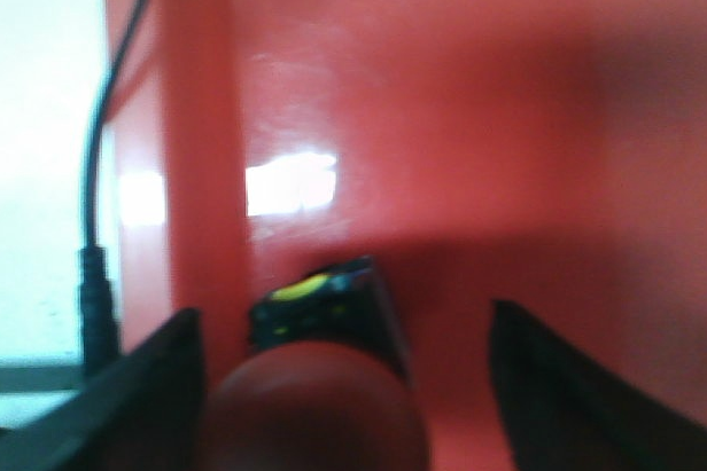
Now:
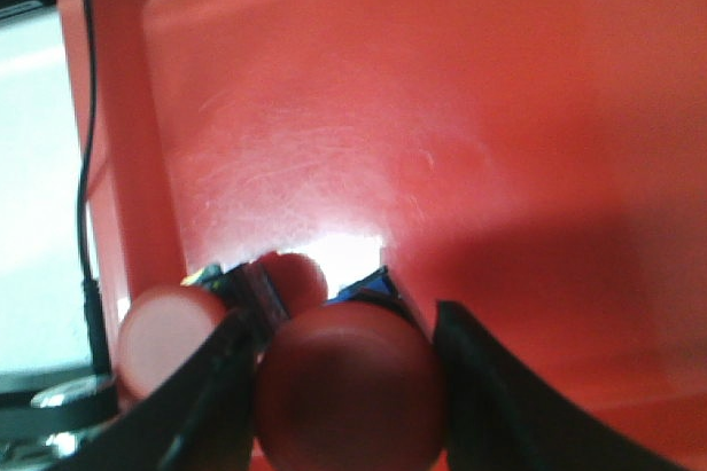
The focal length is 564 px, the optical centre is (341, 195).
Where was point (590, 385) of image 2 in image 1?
out of view
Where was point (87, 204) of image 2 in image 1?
[108, 127]
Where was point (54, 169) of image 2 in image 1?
[37, 45]
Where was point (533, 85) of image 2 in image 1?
out of view
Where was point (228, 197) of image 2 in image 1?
[333, 145]
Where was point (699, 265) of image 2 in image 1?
out of view
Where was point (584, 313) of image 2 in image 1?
out of view
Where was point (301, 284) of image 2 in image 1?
[431, 300]
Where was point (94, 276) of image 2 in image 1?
[100, 243]
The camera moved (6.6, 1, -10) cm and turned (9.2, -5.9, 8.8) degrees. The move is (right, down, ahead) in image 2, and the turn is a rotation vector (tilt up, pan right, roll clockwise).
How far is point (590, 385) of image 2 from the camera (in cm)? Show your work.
Same point in image 1: out of view, so can't triangulate
Estimated depth ≈ 22.9 cm
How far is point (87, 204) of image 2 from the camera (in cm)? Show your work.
Same point in image 1: (108, 127)
Lens distortion: small
With the camera's turn undone = (108, 127) rotated by (-9.2, 5.9, -8.8) degrees = (173, 249)
Shift in x = 173 - 87 = 86 px
Pixels from centre = 173 - 341 = -168 px
Depth = (focal length * move right - pixels from centre * move ahead) / shift = (564 * 6.6 - (-168) * (-10)) / 86 = (3722.4 - 1680) / 86 = 2042.4 / 86 = 23.7 cm
